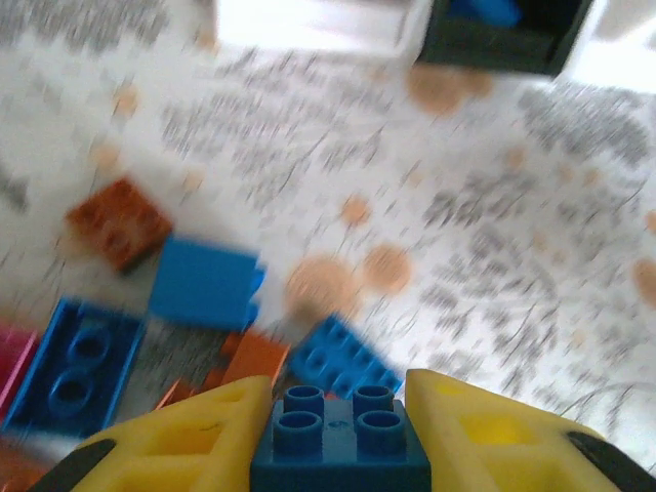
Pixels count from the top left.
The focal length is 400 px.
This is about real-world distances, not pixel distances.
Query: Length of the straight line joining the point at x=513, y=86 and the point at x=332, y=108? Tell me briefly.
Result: That's roughly 16.1 cm.
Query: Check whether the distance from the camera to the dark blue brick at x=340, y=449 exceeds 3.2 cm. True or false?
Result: true
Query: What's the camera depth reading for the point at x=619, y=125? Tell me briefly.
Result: I'd estimate 34.4 cm.
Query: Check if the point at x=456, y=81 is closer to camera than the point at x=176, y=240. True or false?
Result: false
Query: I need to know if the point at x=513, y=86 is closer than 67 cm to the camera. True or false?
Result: true
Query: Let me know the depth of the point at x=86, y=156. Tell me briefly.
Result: Its depth is about 19.2 cm.
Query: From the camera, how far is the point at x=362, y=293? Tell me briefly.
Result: About 21.7 cm from the camera.
